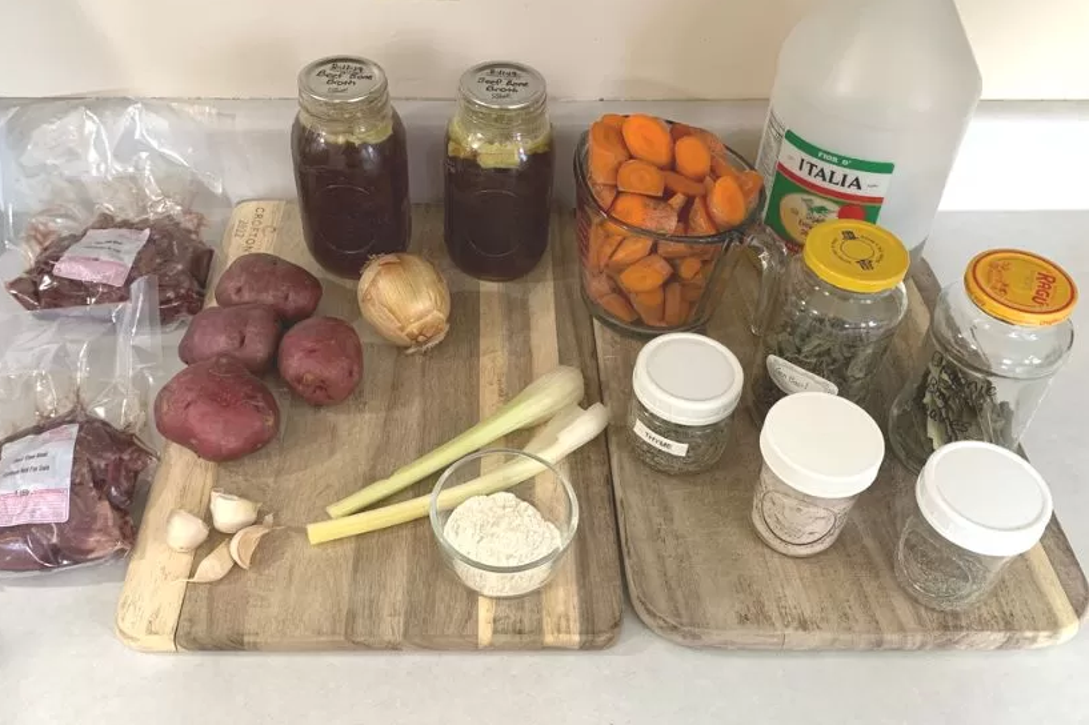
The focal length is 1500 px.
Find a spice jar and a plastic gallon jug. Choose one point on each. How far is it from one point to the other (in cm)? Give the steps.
Spice jar: at (985, 356), depth ≈ 104.2 cm
Plastic gallon jug: at (872, 95), depth ≈ 108.2 cm
Difference in the image plane ≈ 20.0 cm
Depth difference = 108.2 − 104.2 = 4.0 cm
Distance = √(difference in the image plane² + depth difference²) = √(20.0² + 4.0²) = 20.4 cm
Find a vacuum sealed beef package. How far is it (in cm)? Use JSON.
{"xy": [37, 436], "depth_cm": 105.5}
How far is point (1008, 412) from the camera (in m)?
1.06
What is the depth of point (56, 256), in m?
1.19
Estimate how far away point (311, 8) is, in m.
1.17
